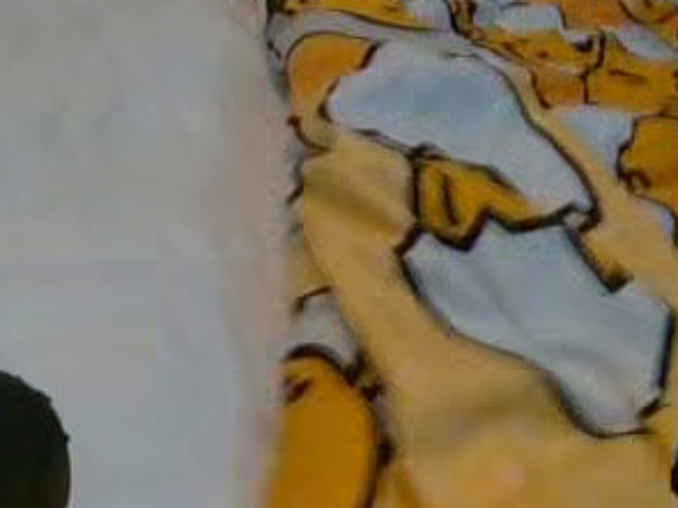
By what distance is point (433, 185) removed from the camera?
41.8 centimetres

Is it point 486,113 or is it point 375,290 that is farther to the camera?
point 486,113

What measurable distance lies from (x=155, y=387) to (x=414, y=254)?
119 millimetres

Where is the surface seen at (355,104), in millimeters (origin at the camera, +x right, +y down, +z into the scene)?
(7, -70, 461)

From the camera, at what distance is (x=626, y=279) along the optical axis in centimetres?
42.4

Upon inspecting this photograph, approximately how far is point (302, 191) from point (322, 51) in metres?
0.132

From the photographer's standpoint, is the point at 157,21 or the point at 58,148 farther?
the point at 157,21

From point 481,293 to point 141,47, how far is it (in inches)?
13.25

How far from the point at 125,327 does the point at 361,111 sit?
0.157 m

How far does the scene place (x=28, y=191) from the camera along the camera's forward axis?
17.82 inches

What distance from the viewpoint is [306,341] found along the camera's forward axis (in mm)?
375

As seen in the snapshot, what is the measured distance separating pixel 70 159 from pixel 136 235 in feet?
0.239

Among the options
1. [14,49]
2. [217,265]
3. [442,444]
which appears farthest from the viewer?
[14,49]

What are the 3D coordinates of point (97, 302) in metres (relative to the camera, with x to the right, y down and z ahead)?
(-0.103, 0.021, 0.396)

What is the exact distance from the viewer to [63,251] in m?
0.419

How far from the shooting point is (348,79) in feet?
1.559

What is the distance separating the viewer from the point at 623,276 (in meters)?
0.425

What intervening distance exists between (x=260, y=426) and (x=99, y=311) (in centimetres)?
9.0

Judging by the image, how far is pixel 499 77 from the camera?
20.42 inches

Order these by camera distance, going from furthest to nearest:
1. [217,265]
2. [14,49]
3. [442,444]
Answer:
[14,49]
[217,265]
[442,444]

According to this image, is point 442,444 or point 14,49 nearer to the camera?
point 442,444

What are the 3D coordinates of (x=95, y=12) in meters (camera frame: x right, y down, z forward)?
(-0.166, -0.162, 0.652)

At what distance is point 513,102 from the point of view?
516 mm
